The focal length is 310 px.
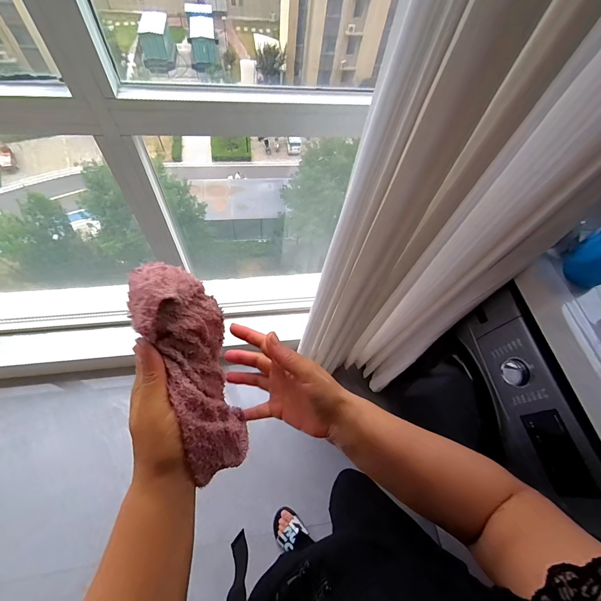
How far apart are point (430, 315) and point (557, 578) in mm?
905

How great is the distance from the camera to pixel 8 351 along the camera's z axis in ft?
4.757

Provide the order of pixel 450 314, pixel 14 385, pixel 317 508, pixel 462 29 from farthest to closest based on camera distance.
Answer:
pixel 14 385, pixel 317 508, pixel 450 314, pixel 462 29

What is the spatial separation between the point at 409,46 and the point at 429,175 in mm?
197

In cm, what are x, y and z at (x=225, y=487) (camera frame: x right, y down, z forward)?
(-29.3, 73.0, 121.4)

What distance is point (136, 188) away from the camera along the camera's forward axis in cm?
70.9

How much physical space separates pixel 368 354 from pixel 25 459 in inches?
55.58

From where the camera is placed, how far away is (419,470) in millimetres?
309

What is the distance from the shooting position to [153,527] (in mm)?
237

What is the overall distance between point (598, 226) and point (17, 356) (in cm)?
216.3

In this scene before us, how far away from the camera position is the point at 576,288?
2.010ft

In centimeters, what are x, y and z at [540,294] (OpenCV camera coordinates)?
(48.2, -1.1, 62.4)

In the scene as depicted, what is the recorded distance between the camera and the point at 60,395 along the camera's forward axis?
1368 millimetres

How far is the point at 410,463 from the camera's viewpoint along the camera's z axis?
1.020ft

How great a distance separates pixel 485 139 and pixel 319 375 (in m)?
0.402

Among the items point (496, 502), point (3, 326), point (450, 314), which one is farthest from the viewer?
point (3, 326)

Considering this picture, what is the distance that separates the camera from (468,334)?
0.812 m

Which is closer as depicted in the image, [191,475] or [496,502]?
[191,475]

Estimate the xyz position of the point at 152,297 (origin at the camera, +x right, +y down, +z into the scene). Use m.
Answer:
(-0.106, -0.002, 0.223)

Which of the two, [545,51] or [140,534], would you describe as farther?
[545,51]

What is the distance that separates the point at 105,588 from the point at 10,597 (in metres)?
1.340

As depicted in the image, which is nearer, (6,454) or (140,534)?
(140,534)

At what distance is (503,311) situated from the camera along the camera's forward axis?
0.701 m
